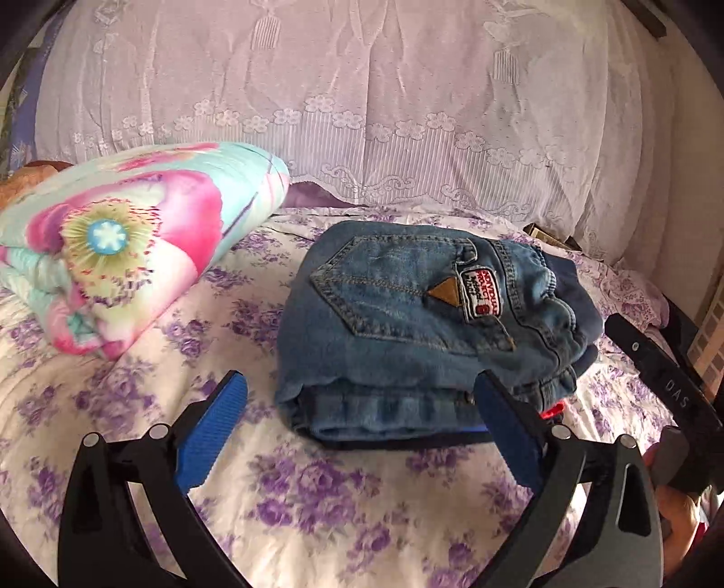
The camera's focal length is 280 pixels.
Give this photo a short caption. Folded laundry on a bed
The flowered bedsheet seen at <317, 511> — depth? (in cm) 12.7
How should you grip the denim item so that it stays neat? Firmly from both sides, keeping it folded
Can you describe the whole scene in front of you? A folded denim garment sits on a white sheet with purple flowers, between the jaws of a black gripper with blue pads. To its left is a rolled, brightly coloured fabric with a pink and turquoise floral pattern. A pale lace curtain hangs behind them, and part of a hand shows at the right edge.
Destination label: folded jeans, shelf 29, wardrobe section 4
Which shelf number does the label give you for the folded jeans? Shelf 29
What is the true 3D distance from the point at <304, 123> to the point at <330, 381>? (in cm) 46.3
